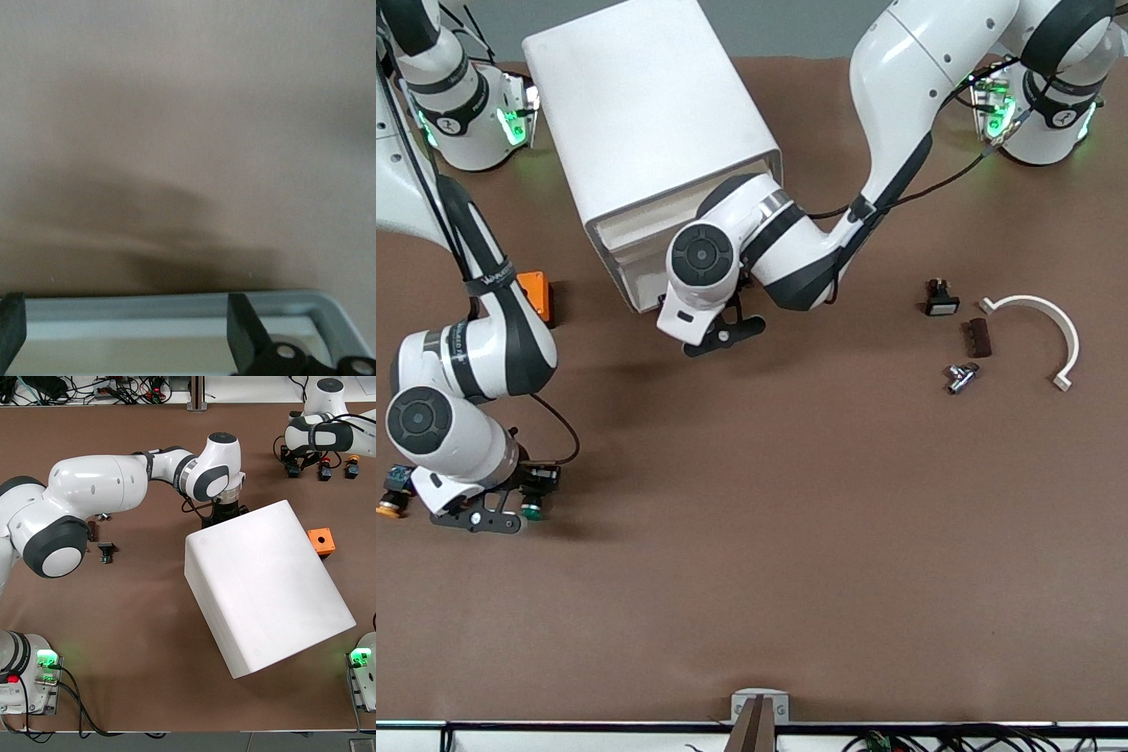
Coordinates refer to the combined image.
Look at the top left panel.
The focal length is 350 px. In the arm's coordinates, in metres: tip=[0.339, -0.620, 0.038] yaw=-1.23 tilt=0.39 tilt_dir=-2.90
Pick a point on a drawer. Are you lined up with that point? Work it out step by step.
Drawer: pixel (127, 308)
Where the gripper would land: (133, 249)
Error right in the image ~ -0.003 m
Error up in the image ~ -0.034 m
Image right, in the arm's axes = (cos(yaw), sin(yaw)) = (cos(-1.23), sin(-1.23)) = (0.334, -0.942)
Image up, in the arm's axes = (-sin(yaw), cos(yaw)) = (0.942, 0.334)
Move = error right * image right + error up * image up = -0.003 * (0.334, -0.942) + (-0.034) * (0.942, 0.334) = (-0.033, -0.009) m
New position = tip + move = (0.339, -0.620) + (-0.033, -0.009) = (0.306, -0.629) m
Distance to move = sqrt((-0.033)**2 + (-0.009)**2) = 0.034 m
Lined up (within 0.02 m)? 0.034 >= 0.02, so no
